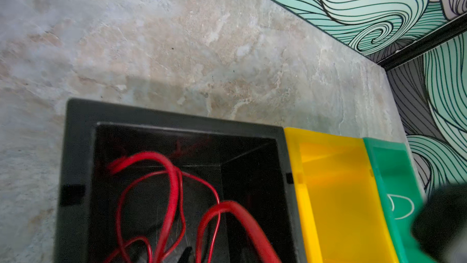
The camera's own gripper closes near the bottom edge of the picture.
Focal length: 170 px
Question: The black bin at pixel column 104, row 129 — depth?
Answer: Estimated at 0.072 m.

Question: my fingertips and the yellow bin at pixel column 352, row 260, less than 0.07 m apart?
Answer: No

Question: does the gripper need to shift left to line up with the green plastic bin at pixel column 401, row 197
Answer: No

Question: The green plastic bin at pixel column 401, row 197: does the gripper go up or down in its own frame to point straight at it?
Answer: It's down.

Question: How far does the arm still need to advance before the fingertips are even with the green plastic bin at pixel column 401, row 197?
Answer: 0.122 m in the pointing direction.

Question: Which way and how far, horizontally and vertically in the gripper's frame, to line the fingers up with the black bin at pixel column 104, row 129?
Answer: Aligning the claw with the black bin at pixel column 104, row 129 in the end effector's frame takes 0.046 m to the left and 0.065 m up.

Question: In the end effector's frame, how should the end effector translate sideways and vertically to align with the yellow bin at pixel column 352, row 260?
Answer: Shift 0.143 m to the right and 0.083 m down.

